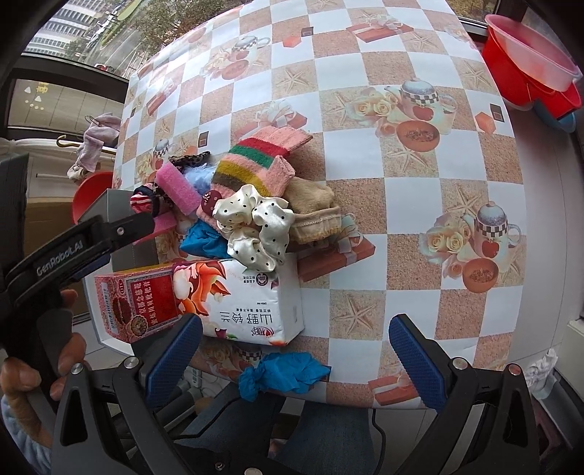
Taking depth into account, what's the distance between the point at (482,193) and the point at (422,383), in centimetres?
about 23.5cm
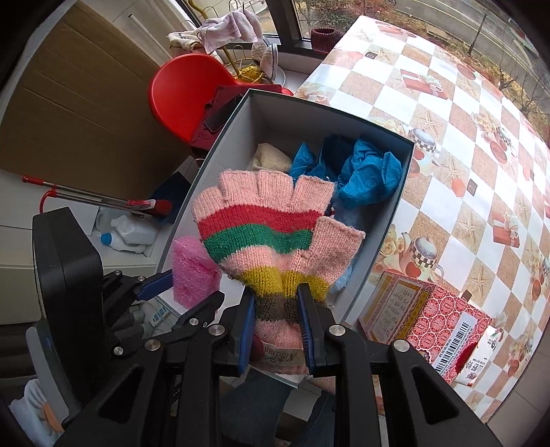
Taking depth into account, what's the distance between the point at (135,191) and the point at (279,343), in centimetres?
about 102.7cm
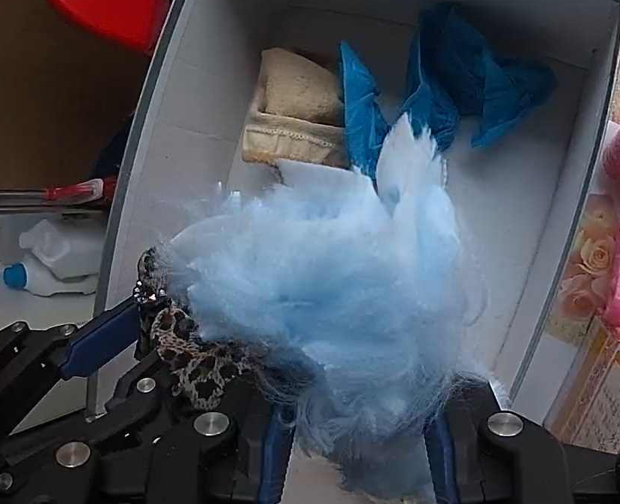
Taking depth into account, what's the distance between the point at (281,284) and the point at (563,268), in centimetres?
about 10.8cm
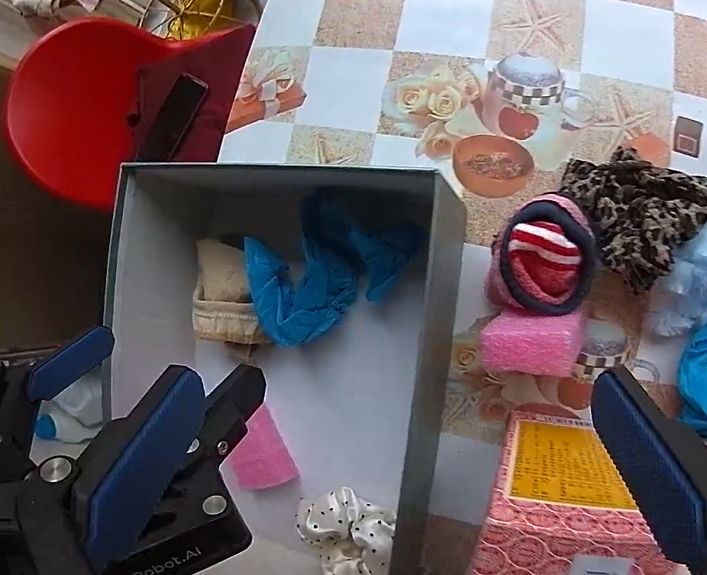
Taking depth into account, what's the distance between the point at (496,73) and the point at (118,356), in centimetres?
about 31.7cm
